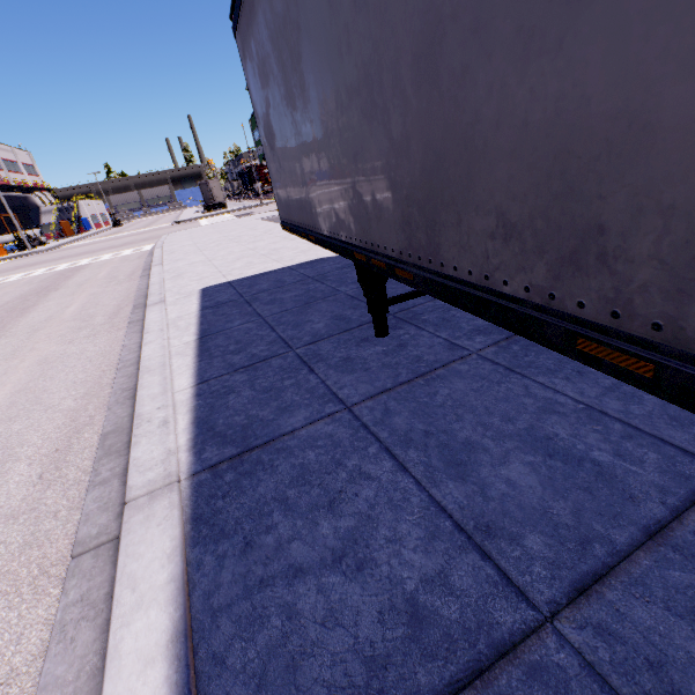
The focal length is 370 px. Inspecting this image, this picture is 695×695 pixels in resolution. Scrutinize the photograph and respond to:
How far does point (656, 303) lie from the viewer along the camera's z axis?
3.29 ft

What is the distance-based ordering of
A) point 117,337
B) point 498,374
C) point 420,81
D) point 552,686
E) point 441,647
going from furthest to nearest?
point 117,337 > point 498,374 > point 420,81 > point 441,647 > point 552,686

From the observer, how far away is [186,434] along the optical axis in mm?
2908

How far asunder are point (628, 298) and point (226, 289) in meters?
6.83

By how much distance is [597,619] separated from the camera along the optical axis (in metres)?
1.33

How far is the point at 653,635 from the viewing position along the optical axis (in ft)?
4.12

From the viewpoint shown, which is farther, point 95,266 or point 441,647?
point 95,266

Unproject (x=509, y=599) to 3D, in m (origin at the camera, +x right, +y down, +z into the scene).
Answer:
(0.64, 1.00, 1.44)

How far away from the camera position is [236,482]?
2317 millimetres

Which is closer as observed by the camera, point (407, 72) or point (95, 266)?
point (407, 72)

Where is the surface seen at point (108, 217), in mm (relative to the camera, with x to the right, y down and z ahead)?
(-49984, -26936, 78394)

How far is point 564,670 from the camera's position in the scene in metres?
1.22

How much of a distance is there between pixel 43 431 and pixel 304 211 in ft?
12.3

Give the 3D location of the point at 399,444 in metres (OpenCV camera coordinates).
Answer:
(0.33, 0.63, 2.36)

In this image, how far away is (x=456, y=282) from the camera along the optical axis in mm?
1874

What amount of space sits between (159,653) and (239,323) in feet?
13.2

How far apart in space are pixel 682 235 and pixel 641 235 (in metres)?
0.10

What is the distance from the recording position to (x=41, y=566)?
234 centimetres

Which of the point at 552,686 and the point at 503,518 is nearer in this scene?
the point at 552,686

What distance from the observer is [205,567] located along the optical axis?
1.82 m

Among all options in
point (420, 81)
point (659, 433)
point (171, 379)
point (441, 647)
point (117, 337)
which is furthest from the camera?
point (117, 337)

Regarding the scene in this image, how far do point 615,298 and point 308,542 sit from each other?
1.68 m

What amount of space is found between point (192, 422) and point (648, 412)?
10.5 ft
